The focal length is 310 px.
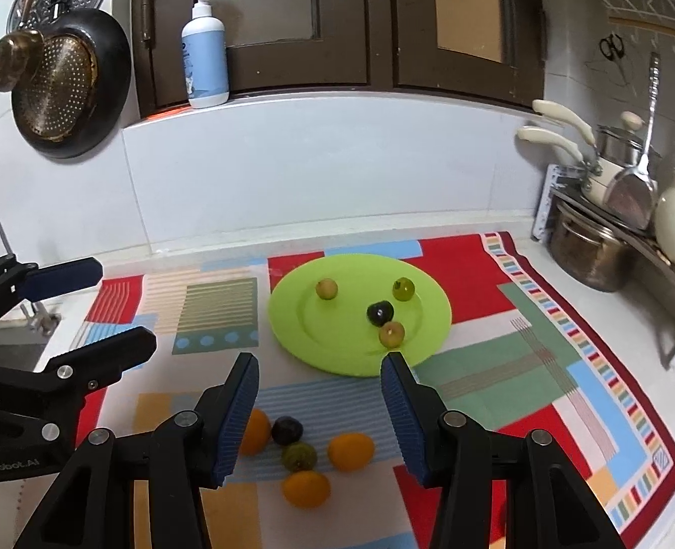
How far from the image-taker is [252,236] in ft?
1.482

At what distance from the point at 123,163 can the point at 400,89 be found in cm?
43.8

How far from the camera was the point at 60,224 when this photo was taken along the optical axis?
353mm

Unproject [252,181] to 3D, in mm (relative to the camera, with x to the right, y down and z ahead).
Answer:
(-118, -130, 408)

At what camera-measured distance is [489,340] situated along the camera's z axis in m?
0.334

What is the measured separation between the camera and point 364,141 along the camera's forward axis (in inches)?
16.10

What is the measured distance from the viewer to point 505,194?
19.94 inches

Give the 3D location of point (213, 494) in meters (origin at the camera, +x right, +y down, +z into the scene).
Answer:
(-0.098, 0.179, 0.189)

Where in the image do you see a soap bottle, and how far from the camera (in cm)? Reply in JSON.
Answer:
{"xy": [205, 56], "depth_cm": 29.9}

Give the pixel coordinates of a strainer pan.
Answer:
[64, 86]

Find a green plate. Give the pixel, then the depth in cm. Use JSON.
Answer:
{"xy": [315, 333], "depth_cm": 34.4}

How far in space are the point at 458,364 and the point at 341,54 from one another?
1.490 ft

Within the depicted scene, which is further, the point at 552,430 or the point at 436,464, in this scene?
the point at 552,430

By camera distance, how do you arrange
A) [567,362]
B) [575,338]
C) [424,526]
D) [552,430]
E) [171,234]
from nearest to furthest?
[424,526], [552,430], [567,362], [575,338], [171,234]

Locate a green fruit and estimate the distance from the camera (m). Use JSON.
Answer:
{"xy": [299, 456], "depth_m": 0.205}

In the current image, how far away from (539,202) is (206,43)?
64.9cm

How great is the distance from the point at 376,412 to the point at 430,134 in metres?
0.387

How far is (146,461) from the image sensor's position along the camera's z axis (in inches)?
2.29

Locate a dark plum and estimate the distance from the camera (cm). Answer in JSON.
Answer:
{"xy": [379, 313], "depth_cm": 34.1}

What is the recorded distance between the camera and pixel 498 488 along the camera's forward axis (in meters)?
0.189

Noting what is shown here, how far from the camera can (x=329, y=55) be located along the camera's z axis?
0.384m

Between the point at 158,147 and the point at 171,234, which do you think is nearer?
the point at 158,147
